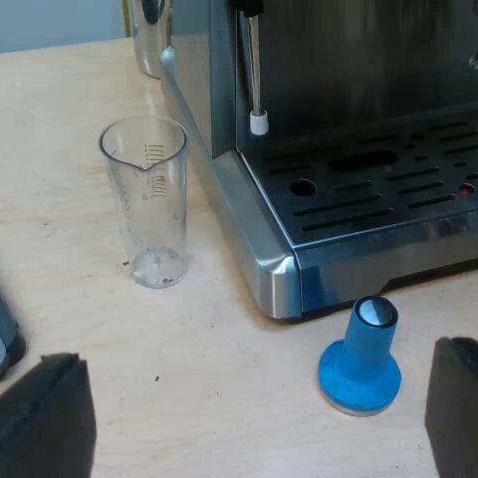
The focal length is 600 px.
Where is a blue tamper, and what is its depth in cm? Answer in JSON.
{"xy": [360, 363], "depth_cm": 34.7}
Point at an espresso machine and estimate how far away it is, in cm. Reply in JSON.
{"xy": [263, 254], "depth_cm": 38.4}
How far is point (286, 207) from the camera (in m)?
0.410
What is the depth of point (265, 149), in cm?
45.7
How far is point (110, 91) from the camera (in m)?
0.618
